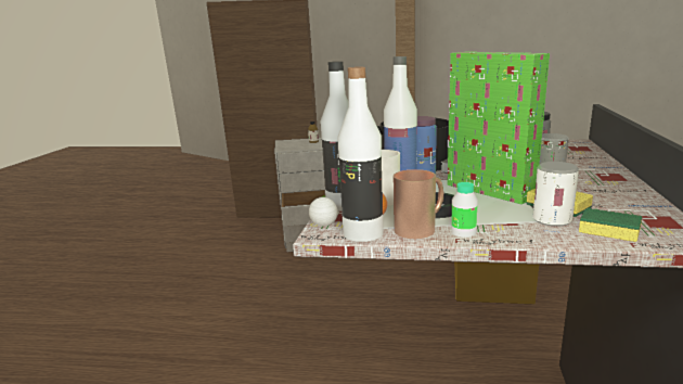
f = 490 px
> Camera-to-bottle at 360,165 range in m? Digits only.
0.847
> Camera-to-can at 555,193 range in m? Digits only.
0.884
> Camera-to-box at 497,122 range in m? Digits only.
1.030
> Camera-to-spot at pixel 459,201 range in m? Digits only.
0.876
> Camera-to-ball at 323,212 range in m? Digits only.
0.948
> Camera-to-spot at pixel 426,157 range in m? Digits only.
1.189
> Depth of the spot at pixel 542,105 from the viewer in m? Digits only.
0.991
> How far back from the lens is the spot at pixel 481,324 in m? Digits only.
2.177
